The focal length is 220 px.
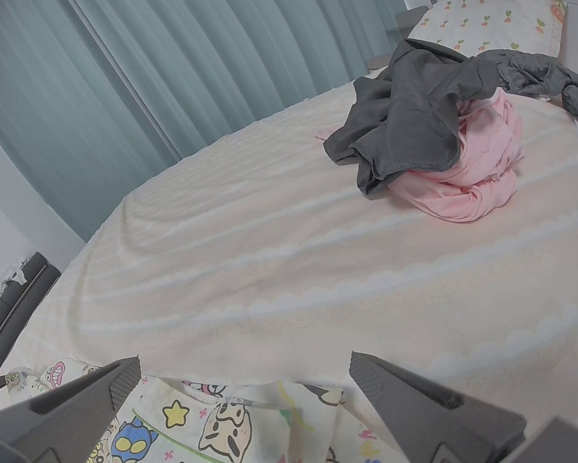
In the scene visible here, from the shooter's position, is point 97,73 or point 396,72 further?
point 97,73

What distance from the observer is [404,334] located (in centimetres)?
14.7

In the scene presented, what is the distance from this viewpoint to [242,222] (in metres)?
0.346

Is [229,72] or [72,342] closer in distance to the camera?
[72,342]

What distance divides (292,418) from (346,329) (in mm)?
80

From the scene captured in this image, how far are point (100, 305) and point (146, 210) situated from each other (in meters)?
0.431

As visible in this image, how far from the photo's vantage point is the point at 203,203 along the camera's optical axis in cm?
47.8

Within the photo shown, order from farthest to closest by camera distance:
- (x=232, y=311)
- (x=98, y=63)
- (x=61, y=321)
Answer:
(x=98, y=63), (x=61, y=321), (x=232, y=311)

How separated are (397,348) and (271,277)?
0.456 feet

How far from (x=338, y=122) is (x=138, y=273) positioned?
0.559m

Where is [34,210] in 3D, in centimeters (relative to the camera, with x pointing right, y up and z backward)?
(-241.0, 26.6, -128.2)

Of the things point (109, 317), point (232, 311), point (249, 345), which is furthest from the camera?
point (109, 317)

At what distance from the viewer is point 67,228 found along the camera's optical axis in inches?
63.47

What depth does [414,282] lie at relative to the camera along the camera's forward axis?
0.175m

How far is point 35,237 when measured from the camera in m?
1.261

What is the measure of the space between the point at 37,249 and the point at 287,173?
2497mm

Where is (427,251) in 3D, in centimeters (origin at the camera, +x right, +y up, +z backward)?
(12.6, -1.6, -19.2)

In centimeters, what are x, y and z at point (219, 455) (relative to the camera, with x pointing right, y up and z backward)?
(-3.4, -13.1, -9.0)

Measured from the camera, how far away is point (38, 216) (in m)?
1.317

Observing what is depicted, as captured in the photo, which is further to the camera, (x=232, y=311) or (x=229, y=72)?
(x=229, y=72)

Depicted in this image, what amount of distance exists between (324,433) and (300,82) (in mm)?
1470

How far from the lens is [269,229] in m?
0.306

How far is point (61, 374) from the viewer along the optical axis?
18.3 centimetres
